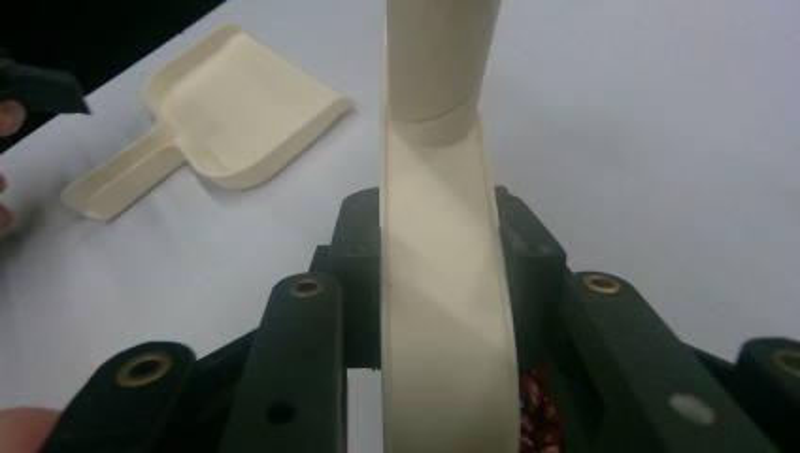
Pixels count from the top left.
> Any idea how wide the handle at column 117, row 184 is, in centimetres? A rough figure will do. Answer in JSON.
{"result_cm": 3}
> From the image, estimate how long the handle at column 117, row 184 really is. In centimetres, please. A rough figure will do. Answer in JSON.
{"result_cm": 8}
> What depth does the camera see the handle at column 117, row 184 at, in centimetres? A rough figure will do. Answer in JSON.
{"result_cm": 27}
